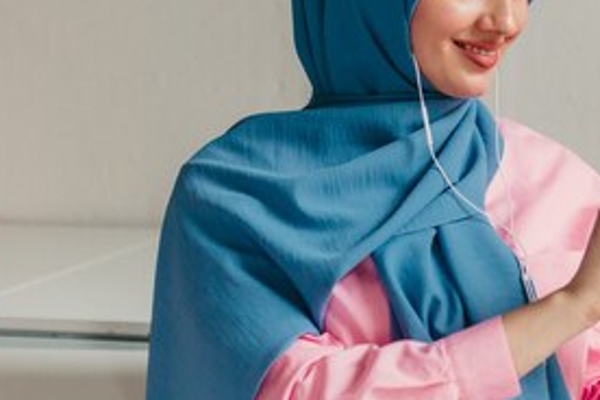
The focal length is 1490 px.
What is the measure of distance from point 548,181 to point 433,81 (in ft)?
0.64

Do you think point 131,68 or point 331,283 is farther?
point 131,68

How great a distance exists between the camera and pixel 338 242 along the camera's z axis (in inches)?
58.1

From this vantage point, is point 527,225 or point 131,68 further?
point 131,68

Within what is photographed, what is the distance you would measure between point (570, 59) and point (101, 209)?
35.6 inches

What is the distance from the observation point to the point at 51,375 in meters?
1.85

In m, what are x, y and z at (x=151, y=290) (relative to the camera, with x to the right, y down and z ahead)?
(-0.21, 0.13, 2.14)

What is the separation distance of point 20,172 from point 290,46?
577 millimetres

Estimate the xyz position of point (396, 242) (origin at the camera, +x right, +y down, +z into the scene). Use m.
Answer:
(0.10, 0.04, 1.50)

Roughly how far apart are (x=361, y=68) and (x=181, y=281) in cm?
29

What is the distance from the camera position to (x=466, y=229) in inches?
60.1

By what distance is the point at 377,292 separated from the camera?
151 cm

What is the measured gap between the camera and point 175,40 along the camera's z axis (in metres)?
2.66

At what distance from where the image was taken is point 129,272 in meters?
2.28

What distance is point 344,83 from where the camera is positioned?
158 centimetres

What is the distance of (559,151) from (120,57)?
1.21 m

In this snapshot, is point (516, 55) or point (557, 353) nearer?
point (557, 353)

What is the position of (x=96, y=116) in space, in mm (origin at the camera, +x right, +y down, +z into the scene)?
(-364, -151, 2731)

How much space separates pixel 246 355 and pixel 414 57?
348 millimetres

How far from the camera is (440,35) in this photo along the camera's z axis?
1497 mm

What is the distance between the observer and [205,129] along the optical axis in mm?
2663
